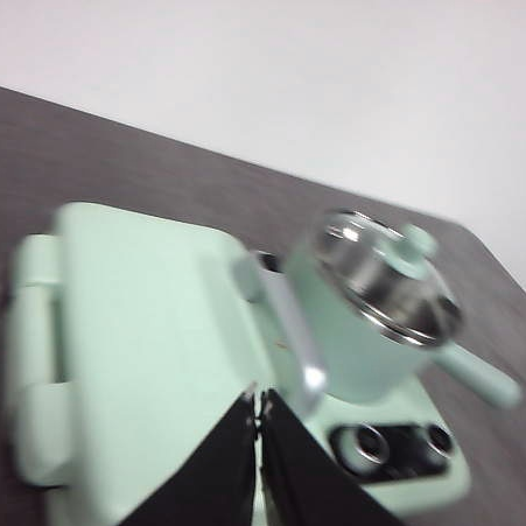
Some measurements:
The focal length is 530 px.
### Determine if the lid is positioned left of the end effector.
Nope

### What's the camera's distance to the lid?
17.3 in

